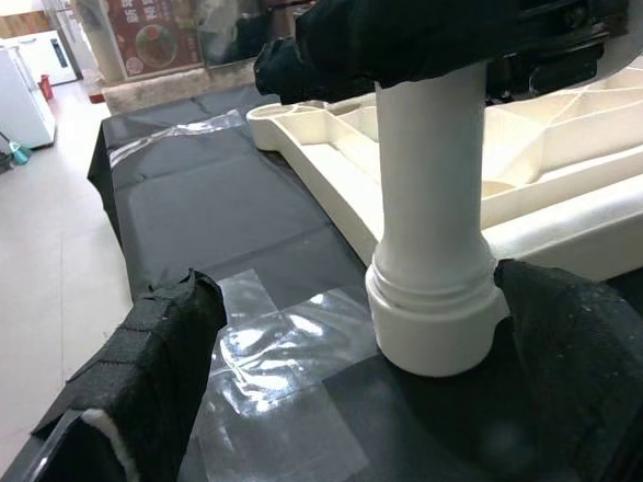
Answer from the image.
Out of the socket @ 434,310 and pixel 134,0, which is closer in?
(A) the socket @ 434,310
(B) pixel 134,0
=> (A)
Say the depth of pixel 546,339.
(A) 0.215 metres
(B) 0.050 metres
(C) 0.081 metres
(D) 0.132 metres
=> (C)
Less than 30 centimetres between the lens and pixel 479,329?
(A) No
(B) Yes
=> (B)
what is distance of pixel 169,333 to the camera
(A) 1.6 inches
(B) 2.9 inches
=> (B)
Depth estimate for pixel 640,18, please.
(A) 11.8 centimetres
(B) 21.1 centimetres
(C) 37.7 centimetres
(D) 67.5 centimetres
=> (A)
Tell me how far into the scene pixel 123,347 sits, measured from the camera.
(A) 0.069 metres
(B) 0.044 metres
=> (A)
